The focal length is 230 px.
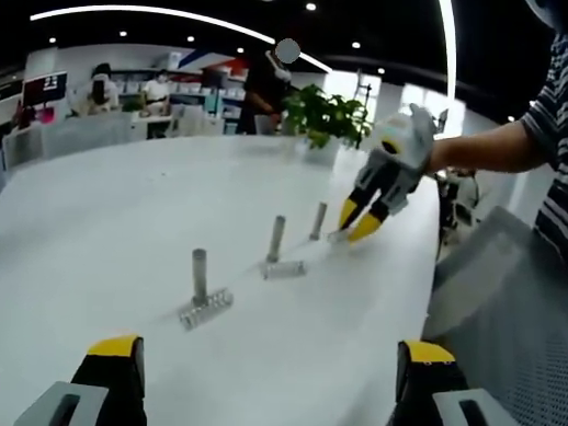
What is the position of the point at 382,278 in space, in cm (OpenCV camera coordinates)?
(13.4, 8.6, 28.5)

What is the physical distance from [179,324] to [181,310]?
17mm

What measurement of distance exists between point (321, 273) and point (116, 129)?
1144 mm

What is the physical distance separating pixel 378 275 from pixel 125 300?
30.7 centimetres

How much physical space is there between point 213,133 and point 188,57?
264.2 centimetres

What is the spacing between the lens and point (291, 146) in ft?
3.13

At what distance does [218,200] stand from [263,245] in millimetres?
159

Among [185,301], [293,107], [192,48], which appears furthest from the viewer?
[192,48]

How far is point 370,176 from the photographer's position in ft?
1.02

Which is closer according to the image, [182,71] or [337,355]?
[337,355]

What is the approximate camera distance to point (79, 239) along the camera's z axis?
0.758 ft

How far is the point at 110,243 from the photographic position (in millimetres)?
242

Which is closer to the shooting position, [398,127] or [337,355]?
[337,355]

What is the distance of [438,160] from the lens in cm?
28.5

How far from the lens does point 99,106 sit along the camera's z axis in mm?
1427

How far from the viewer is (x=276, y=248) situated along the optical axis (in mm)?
272

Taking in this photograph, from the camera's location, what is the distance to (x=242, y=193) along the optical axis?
47.6cm

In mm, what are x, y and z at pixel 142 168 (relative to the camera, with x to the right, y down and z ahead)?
(-387, -132, 546)

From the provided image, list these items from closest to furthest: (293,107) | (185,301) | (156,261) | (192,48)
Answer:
1. (185,301)
2. (156,261)
3. (293,107)
4. (192,48)

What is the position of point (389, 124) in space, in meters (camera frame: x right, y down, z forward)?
(0.130, -0.111, 0.251)

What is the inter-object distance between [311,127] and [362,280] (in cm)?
74.2

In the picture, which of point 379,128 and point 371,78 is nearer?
point 379,128

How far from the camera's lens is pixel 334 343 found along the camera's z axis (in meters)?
0.18
